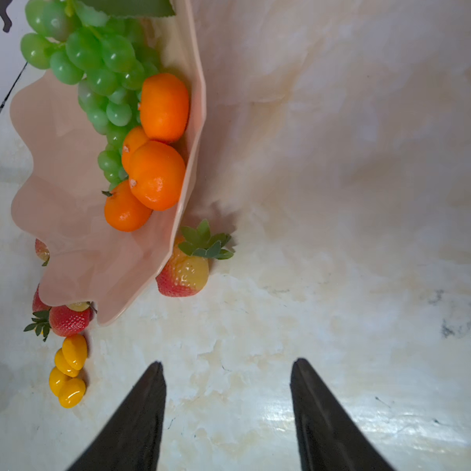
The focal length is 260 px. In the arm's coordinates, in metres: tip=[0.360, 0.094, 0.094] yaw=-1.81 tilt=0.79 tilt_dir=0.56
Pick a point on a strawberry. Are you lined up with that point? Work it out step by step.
Strawberry: pixel (181, 280)
Spot straight below the gripper: (310, 323)
Error right in the image ≈ -0.080 m
Error up in the image ≈ 0.022 m
Image right, in the arm's axes = (cos(yaw), sin(yaw)) = (cos(-1.81), sin(-1.81)) = (-0.237, -0.972)
Image up, in the arm's axes = (-sin(yaw), cos(yaw)) = (0.972, -0.237)
Move = error right * image right + error up * image up = -0.080 * (-0.237, -0.972) + 0.022 * (0.972, -0.237) = (0.040, 0.073) m
Goal = tip + move = (0.360, 0.094) + (0.040, 0.073) = (0.400, 0.167) m
Length of the move = sqrt(0.040^2 + 0.073^2) = 0.083 m
Lined up (within 0.02 m)? 0.083 >= 0.02, so no
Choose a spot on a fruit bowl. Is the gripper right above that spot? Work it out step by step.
Fruit bowl: pixel (105, 262)
Spot straight below the gripper: (310, 323)
Error right in the image ≈ -0.166 m
Error up in the image ≈ 0.030 m
Image right, in the arm's axes = (cos(yaw), sin(yaw)) = (cos(-1.81), sin(-1.81)) = (-0.237, -0.972)
Image up, in the arm's axes = (-sin(yaw), cos(yaw)) = (0.972, -0.237)
Move = error right * image right + error up * image up = -0.166 * (-0.237, -0.972) + 0.030 * (0.972, -0.237) = (0.069, 0.154) m
Goal = tip + move = (0.360, 0.094) + (0.069, 0.154) = (0.429, 0.248) m
Length of the move = sqrt(0.069^2 + 0.154^2) = 0.169 m
Lined up (within 0.02 m)? 0.169 >= 0.02, so no
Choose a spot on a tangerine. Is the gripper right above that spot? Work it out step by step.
Tangerine: pixel (163, 108)
Spot straight below the gripper: (310, 323)
Error right in the image ≈ -0.080 m
Error up in the image ≈ 0.129 m
Image right, in the arm's axes = (cos(yaw), sin(yaw)) = (cos(-1.81), sin(-1.81)) = (-0.237, -0.972)
Image up, in the arm's axes = (-sin(yaw), cos(yaw)) = (0.972, -0.237)
Move = error right * image right + error up * image up = -0.080 * (-0.237, -0.972) + 0.129 * (0.972, -0.237) = (0.144, 0.047) m
Goal = tip + move = (0.360, 0.094) + (0.144, 0.047) = (0.504, 0.141) m
Length of the move = sqrt(0.144^2 + 0.047^2) = 0.151 m
Lined up (within 0.02 m)? 0.151 >= 0.02, so no
